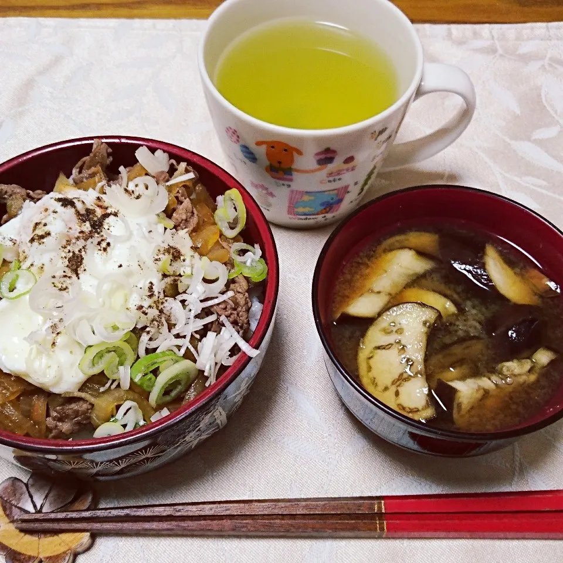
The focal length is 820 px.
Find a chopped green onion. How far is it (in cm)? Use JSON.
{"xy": [107, 358], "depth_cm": 30.2}
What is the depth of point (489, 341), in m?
0.33
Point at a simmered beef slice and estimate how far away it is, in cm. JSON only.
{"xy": [236, 305], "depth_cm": 32.2}
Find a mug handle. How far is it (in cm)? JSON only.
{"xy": [448, 129], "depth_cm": 37.0}
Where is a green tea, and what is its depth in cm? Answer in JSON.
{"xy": [305, 75], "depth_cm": 37.7}
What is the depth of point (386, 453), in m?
0.33
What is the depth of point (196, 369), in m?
0.31
